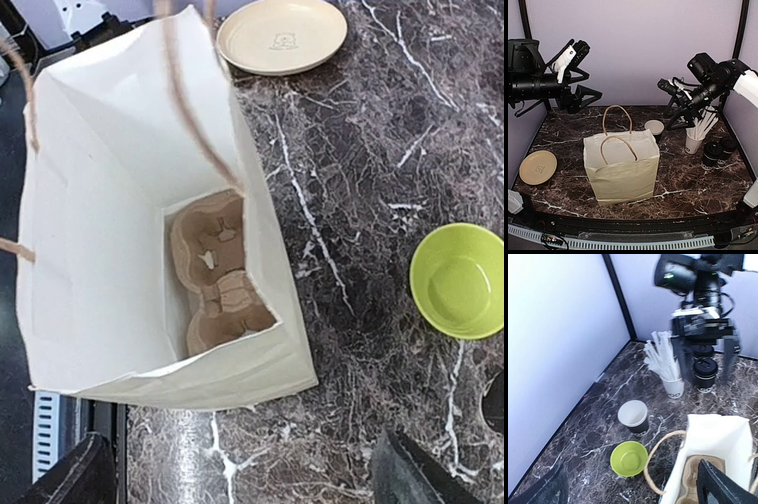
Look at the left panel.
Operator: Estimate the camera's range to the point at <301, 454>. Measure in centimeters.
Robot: about 35.7 centimeters
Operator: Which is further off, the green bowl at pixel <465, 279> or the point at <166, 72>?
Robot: the green bowl at pixel <465, 279>
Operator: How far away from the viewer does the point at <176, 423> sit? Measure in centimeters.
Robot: about 38.9 centimeters
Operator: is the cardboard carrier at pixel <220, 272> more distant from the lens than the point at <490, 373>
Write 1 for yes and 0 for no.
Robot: 1
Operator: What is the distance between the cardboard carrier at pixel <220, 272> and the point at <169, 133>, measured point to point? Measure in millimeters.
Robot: about 177 millimeters
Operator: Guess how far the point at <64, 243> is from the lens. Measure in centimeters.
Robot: about 21.5 centimeters
